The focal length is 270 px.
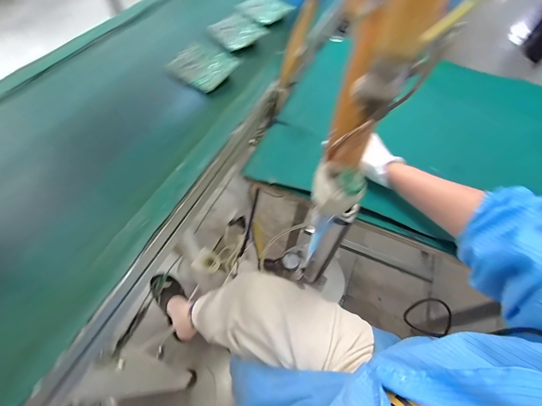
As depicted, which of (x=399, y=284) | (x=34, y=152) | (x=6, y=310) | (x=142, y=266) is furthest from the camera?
(x=399, y=284)

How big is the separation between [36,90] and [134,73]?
0.603 ft

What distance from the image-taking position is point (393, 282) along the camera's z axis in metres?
1.092

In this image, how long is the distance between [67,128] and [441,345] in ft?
2.358

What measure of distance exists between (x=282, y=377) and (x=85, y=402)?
29.9cm

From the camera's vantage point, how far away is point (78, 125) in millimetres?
566

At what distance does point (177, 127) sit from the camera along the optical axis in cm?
62.4

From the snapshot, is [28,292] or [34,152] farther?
[34,152]

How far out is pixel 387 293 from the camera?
1.095m

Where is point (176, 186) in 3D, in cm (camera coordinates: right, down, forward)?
(-14.4, -2.5, 41.1)

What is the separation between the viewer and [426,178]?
42.5 centimetres

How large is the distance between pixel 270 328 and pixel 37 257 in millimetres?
445

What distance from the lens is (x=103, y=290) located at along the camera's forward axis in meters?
0.537

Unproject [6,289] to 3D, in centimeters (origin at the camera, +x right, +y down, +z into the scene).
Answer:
(-42.9, 14.0, 43.4)

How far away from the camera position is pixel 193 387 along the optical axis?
2.878 ft

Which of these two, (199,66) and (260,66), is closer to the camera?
(199,66)

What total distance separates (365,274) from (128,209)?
3.185 feet

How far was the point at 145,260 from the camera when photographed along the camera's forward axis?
1.199 feet

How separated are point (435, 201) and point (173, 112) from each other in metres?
0.557

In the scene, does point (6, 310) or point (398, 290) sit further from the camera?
point (398, 290)

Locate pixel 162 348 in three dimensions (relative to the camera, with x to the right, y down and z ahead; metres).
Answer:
(-0.379, 0.510, 0.935)

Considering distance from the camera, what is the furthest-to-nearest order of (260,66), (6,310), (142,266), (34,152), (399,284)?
(399,284) > (260,66) > (34,152) > (6,310) > (142,266)

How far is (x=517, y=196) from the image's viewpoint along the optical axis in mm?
342
